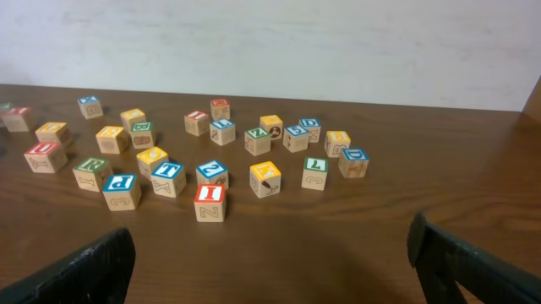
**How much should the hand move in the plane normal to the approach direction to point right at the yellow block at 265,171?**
Go 0.4 cm left and 9.1 cm down.

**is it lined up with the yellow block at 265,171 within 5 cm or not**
no

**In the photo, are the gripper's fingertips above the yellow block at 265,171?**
No.

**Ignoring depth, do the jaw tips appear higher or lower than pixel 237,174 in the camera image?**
In the camera image, the jaw tips appear lower than pixel 237,174.

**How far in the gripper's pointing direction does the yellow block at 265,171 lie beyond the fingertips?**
Still 22.2 cm.

